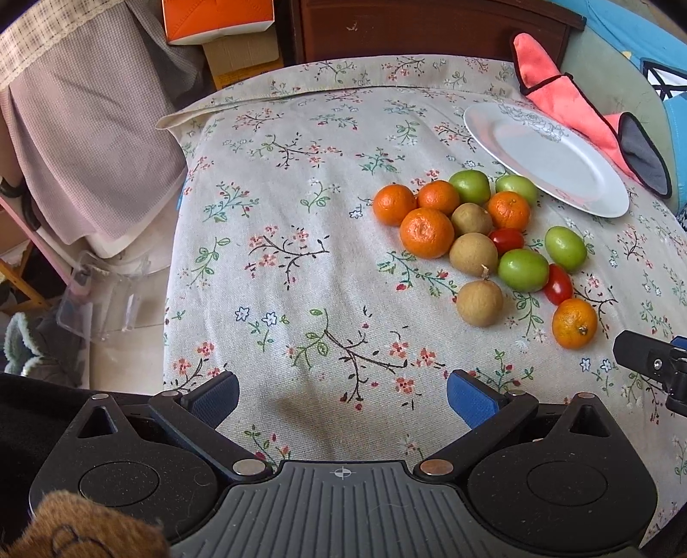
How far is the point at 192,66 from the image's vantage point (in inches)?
15.01

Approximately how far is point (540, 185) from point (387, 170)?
0.430ft

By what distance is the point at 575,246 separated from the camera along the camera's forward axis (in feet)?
0.59

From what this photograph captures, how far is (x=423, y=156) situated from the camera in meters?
0.26

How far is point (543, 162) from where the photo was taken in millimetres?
261

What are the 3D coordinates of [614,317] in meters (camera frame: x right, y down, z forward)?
(0.198, 0.015, 0.173)

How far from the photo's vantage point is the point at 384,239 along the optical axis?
21.2 cm

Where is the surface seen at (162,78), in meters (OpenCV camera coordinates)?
(-0.288, -0.344, 0.357)

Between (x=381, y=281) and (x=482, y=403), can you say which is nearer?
(x=482, y=403)

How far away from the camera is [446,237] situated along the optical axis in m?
0.19

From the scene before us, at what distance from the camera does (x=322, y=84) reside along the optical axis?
33.6 cm

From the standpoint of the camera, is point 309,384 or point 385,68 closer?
point 309,384

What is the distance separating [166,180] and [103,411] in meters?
0.54

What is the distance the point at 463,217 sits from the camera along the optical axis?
0.635ft

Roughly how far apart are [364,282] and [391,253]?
0.094 feet

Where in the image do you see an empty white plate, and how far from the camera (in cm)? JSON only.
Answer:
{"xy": [545, 158], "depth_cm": 26.7}

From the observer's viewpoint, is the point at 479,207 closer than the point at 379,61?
Yes

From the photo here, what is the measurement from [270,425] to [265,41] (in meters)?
0.54
